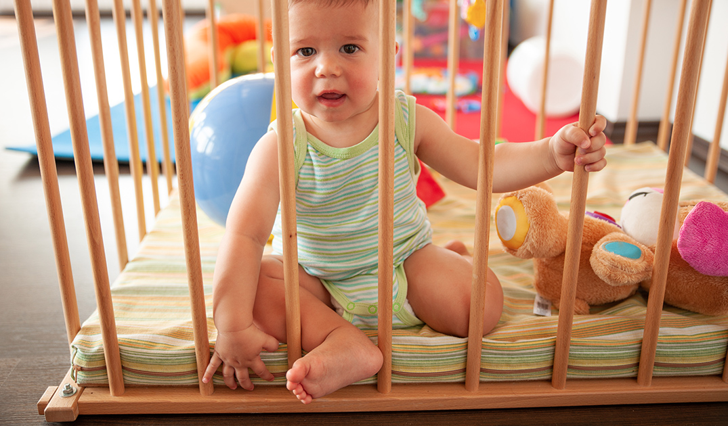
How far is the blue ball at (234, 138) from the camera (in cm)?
108.1
